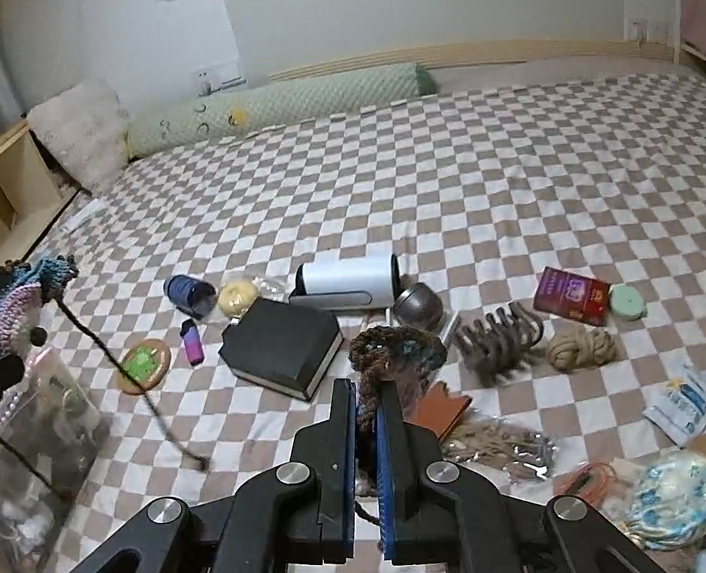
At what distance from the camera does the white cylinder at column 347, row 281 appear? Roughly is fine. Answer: approx. 51cm
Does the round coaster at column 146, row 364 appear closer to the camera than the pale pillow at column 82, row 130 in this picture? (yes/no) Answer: yes
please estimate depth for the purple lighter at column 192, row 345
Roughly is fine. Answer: approx. 55cm
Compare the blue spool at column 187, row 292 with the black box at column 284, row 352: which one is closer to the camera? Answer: the black box
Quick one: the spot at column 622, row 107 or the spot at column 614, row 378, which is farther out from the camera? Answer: the spot at column 622, row 107
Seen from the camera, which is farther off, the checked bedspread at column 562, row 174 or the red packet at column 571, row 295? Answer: the checked bedspread
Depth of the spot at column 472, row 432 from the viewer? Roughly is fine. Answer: approx. 38cm
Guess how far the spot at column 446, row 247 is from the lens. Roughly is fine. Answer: approx. 58cm
